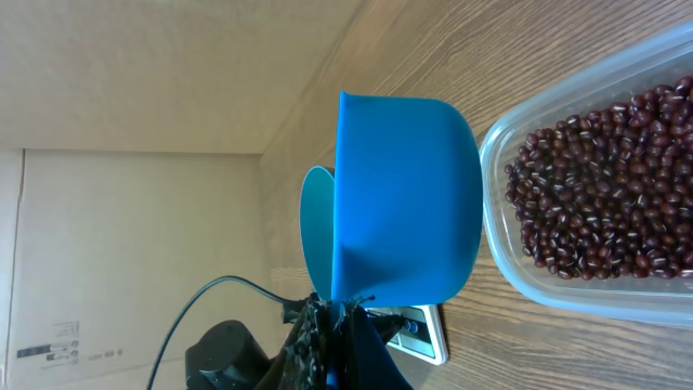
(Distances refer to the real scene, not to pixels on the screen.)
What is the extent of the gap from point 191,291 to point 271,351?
33.1 centimetres

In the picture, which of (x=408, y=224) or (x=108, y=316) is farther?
(x=108, y=316)

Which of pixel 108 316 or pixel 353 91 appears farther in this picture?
pixel 108 316

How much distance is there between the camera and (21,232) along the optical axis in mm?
876

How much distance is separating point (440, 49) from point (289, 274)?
28.24 inches

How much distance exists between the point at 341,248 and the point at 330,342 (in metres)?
0.025

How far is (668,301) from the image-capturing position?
16.2 cm

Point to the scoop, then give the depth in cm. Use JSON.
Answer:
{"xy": [406, 206], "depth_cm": 9.2}

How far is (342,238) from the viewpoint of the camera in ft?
0.295

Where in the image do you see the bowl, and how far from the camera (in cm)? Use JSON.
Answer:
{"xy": [315, 232], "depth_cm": 49.1}

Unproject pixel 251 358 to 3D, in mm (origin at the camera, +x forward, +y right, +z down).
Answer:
(346, -91, 163)

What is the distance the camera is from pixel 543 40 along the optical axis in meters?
0.260

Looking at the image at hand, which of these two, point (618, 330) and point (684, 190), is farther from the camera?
point (618, 330)

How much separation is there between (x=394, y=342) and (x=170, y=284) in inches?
32.83

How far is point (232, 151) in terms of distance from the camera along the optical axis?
1055 millimetres

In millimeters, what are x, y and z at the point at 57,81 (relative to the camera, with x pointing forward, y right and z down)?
(588, -483, -188)

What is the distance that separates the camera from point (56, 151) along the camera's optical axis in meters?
0.903

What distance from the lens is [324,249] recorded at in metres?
0.488

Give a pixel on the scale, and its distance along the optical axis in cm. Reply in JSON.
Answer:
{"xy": [417, 326], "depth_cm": 39.6}

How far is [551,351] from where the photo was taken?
26.7cm
